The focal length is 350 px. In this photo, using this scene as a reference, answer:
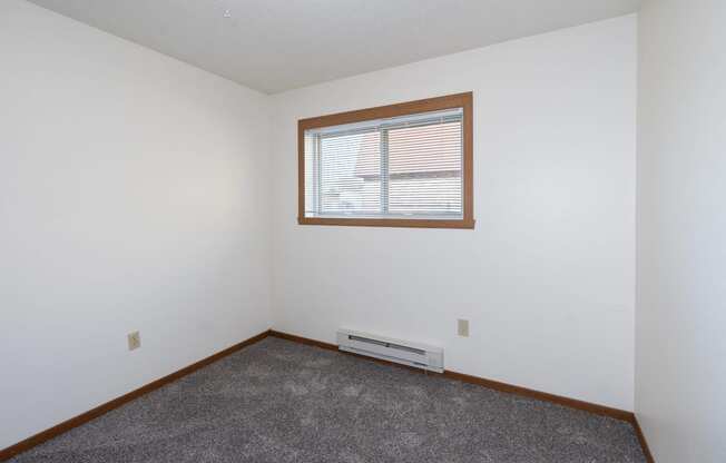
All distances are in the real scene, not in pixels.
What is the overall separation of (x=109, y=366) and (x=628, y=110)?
3669 millimetres

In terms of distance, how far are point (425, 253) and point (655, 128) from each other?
1.58 meters

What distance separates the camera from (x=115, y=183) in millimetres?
2344

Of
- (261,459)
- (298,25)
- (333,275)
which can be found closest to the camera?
(261,459)

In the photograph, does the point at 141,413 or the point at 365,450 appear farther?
the point at 141,413

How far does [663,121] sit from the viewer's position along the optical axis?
5.47ft

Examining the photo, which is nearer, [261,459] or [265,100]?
[261,459]

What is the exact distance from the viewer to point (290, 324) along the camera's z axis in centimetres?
356

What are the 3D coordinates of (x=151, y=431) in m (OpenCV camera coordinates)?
(-1.26, 1.19, 2.09)

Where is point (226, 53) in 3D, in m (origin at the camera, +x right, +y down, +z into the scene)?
(-1.02, -1.33, 2.62)

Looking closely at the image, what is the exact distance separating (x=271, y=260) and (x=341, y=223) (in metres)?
0.98

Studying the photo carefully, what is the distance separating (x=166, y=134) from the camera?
2.66 metres

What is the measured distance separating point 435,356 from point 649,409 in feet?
4.23

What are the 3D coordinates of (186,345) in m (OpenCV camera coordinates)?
(-1.44, 0.93, 2.85)

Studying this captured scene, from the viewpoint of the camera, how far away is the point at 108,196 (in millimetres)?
2309

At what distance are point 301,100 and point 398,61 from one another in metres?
1.08

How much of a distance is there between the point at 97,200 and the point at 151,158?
49cm

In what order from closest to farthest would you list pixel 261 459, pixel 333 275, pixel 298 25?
pixel 261 459 < pixel 298 25 < pixel 333 275

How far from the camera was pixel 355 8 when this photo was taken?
2041 mm

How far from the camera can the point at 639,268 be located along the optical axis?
2059 millimetres

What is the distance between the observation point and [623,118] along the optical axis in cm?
212

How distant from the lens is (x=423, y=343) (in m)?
2.83
